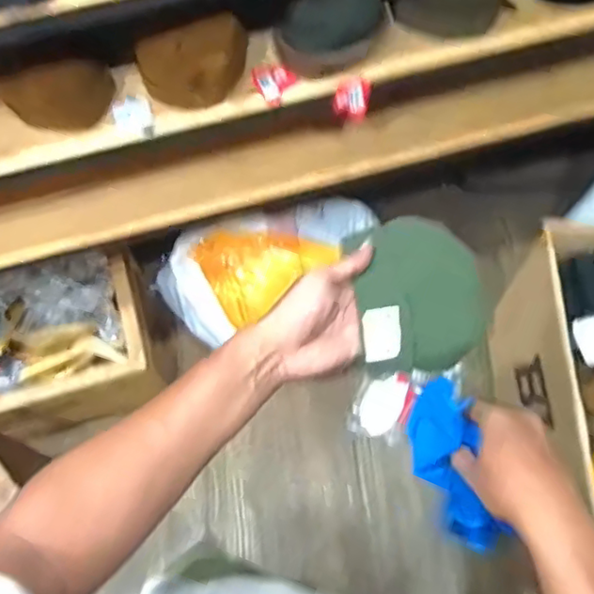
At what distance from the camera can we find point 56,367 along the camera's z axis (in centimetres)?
144.7

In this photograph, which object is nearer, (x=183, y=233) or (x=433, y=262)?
(x=433, y=262)

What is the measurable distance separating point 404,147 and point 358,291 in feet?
2.30

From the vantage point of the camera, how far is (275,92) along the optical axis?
0.92m

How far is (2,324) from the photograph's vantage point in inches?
55.00

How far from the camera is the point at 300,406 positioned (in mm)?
1561

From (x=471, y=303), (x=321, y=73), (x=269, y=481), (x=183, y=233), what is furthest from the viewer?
(x=269, y=481)

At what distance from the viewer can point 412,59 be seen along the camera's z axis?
3.060 ft

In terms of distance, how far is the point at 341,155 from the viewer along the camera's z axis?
1.20 metres

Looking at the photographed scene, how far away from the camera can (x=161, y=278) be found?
1.61m

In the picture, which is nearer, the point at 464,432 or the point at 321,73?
the point at 464,432

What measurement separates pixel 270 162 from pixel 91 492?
85.9 centimetres

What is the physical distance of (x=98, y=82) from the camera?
0.90 metres

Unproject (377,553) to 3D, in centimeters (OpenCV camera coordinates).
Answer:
(18.5, 59.4, 144.6)

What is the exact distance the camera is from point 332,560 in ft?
4.79

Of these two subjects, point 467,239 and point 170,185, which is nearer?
point 170,185

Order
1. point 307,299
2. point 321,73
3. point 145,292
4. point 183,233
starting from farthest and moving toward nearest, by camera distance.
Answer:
point 145,292 > point 183,233 > point 321,73 > point 307,299

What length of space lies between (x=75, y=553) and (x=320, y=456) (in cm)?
115.7

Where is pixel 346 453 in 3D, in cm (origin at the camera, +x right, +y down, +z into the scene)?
(11.9, 38.5, 153.3)

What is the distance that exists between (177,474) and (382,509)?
1.10m

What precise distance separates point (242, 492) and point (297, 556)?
7.77 inches

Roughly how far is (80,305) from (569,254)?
106.6 cm

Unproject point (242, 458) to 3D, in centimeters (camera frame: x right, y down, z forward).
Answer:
(-13.7, 39.7, 152.7)
